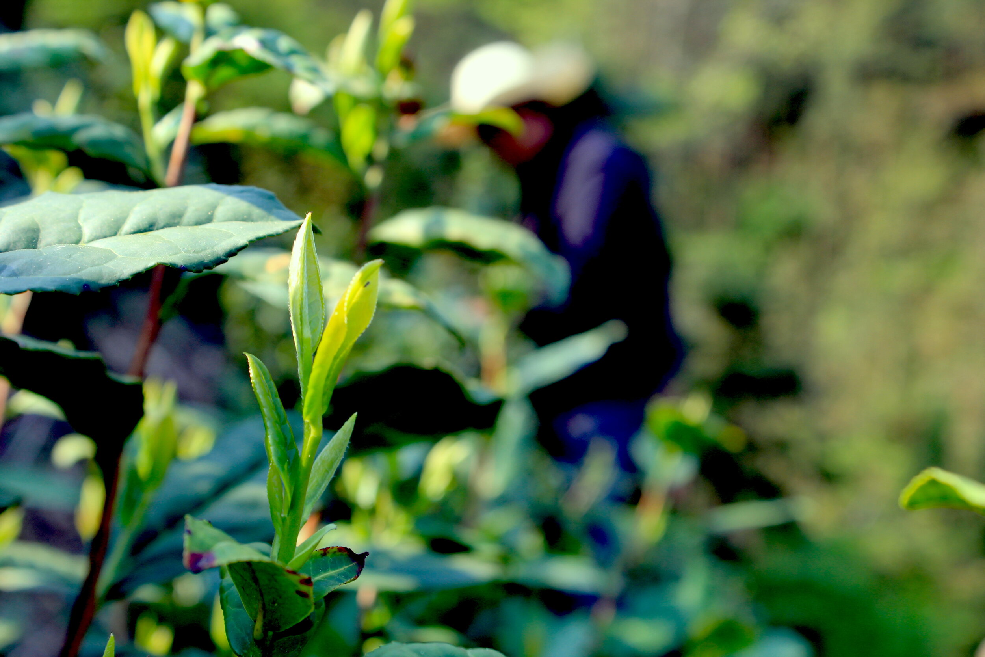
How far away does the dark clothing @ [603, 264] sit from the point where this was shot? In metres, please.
1.581

